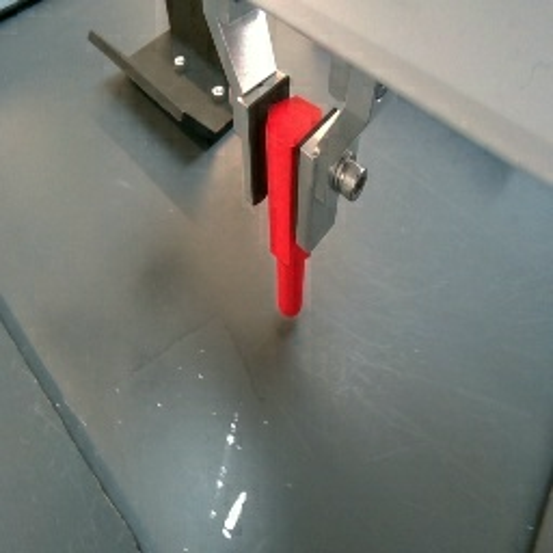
Query: Give me the range from the camera to the surface at 435,504.
A. 71.4 centimeters
B. 35.1 centimeters
C. 8.5 centimeters
D. 17.3 centimeters
Result: D
Query: How far off is the surface at 189,307 from whoever took this picture?
A. 21.7 centimeters
B. 12.4 centimeters
C. 7.1 centimeters
Result: A
Query: Work out how far the surface at 78,329 is from the camera's viewpoint.
A. 8.0 centimeters
B. 21.1 centimeters
C. 13.0 centimeters
D. 34.3 centimeters
Result: B
Query: How far off is the surface at 316,521 from whoever took this picture?
A. 5.1 centimeters
B. 16.9 centimeters
C. 11.3 centimeters
D. 7.6 centimeters
Result: B
